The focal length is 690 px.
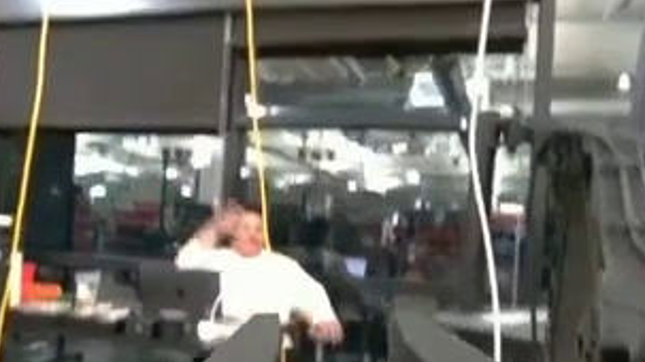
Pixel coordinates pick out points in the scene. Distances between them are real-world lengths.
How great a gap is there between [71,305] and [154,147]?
1.388 metres

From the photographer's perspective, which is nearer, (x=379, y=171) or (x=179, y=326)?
(x=179, y=326)

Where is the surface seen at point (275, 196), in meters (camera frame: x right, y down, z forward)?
(-0.248, 0.085, 3.533)

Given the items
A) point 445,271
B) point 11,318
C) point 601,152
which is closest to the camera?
point 601,152

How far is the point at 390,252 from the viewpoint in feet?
11.200

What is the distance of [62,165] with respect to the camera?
3.603 meters

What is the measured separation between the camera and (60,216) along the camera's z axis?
358.0 cm

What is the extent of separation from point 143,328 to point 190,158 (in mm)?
1473

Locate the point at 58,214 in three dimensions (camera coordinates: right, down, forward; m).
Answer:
(-1.417, 0.176, 3.582)

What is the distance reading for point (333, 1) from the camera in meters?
3.194

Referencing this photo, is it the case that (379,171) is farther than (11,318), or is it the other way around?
(379,171)

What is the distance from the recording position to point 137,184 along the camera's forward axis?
3536mm

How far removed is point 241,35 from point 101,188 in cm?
109.0

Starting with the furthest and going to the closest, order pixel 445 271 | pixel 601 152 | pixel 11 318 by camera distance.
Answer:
pixel 445 271
pixel 11 318
pixel 601 152

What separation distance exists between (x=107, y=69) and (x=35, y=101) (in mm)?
441

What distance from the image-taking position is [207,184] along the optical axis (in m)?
3.474

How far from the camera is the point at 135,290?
96.20 inches

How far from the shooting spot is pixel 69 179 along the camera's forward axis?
3.590m

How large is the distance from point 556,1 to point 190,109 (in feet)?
5.764

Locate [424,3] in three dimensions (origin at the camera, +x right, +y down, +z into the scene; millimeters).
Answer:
(444, -785, 3150)

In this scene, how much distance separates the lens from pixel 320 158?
351.4cm

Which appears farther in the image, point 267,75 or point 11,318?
point 267,75

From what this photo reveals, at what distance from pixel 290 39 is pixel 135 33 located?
2.678 ft
